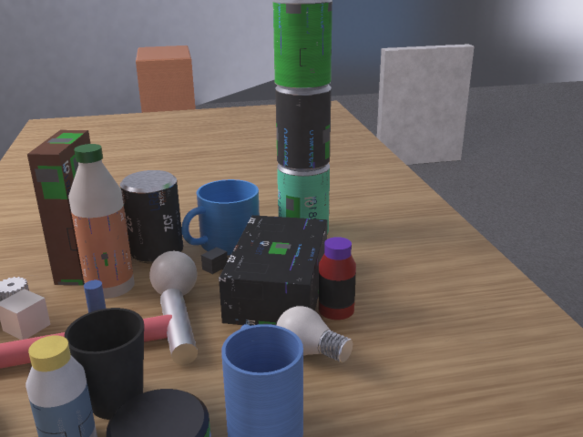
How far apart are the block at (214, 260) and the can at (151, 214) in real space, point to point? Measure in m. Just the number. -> 0.101
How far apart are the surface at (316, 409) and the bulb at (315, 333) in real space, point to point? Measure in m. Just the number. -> 0.075
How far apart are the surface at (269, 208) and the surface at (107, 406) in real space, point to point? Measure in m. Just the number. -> 0.485
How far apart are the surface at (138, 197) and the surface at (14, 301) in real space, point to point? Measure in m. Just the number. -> 0.193
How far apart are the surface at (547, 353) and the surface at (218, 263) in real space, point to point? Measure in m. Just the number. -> 0.406
